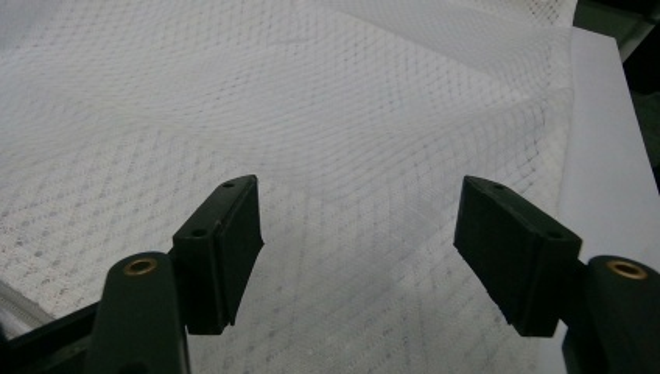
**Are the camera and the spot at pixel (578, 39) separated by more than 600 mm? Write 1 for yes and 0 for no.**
0

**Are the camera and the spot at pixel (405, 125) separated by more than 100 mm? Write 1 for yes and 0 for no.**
1

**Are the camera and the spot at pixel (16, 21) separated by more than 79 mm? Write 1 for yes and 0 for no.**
1

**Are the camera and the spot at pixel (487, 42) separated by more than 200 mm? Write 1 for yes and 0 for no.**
1

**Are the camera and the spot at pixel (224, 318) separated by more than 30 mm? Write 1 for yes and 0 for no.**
1

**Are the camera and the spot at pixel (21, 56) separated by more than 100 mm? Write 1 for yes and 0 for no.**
1

